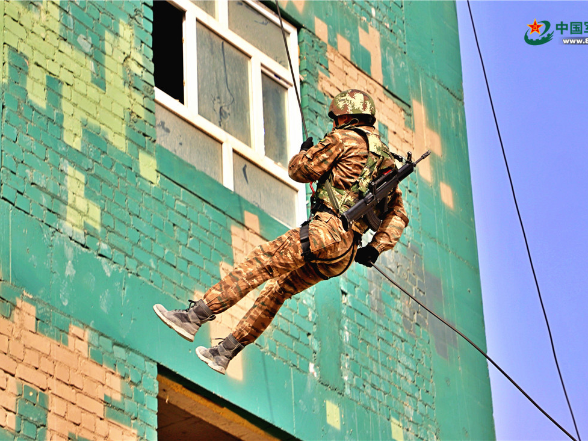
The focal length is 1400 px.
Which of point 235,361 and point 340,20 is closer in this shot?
point 235,361

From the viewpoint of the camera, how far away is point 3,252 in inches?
466

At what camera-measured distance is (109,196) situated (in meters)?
13.1

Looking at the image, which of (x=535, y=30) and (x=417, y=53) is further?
(x=535, y=30)

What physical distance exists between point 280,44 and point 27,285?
570 centimetres

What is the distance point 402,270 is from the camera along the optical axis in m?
16.7

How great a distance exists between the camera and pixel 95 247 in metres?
12.7

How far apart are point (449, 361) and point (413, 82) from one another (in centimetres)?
384

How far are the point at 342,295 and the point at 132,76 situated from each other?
351 centimetres

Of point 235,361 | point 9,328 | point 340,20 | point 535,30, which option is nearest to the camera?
point 9,328

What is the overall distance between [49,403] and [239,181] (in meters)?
4.03

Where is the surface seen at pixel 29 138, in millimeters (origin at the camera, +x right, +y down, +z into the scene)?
(-2357, -730, 12512)

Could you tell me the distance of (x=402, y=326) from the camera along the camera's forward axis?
53.5ft

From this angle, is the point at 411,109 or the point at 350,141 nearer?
the point at 350,141

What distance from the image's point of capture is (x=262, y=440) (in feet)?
46.3

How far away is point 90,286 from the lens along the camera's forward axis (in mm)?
12539

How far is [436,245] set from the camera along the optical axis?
688 inches

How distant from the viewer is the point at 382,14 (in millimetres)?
18288

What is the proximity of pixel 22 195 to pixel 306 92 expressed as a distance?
503 cm

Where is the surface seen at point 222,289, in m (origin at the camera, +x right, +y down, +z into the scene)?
(-0.57, 0.55, 11.24)

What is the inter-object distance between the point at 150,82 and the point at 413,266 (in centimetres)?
443

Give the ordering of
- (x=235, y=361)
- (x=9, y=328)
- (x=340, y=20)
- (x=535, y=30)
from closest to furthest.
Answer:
(x=9, y=328), (x=235, y=361), (x=340, y=20), (x=535, y=30)

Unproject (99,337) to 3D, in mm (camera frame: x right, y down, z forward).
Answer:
(-1723, 1035, 12429)
